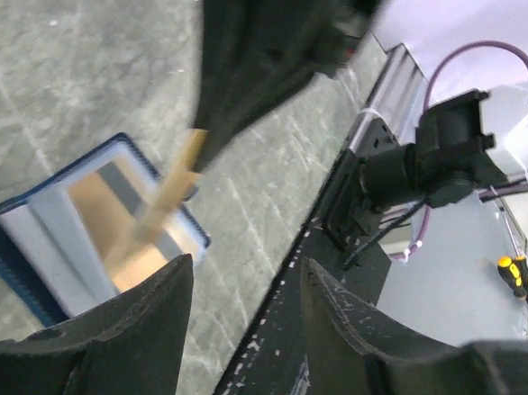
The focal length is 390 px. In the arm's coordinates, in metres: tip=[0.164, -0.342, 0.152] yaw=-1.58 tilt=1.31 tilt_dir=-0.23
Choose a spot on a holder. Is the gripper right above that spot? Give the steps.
Holder: at (81, 236)
Going straight down, the gripper lands at: (114, 298)
Offset right in the picture ≈ -0.028 m
Offset up in the picture ≈ 0.034 m
Picture right, in the arm's axes = (cos(yaw), sin(yaw)) = (cos(-1.58), sin(-1.58)) = (-0.009, -1.000)
Picture up, in the arm's axes = (-sin(yaw), cos(yaw)) = (1.000, -0.009)
Move = offset right · picture right + offset up · picture up = -0.028 · (-0.009, -1.000) + 0.034 · (1.000, -0.009) = (0.034, 0.028) m
New position = tip + move = (0.164, -0.342) + (0.034, 0.028) = (0.198, -0.314) m
Length of the move = √(0.034² + 0.028²) = 0.044 m
Lined up (within 0.02 m)? 0.044 ≥ 0.02, so no
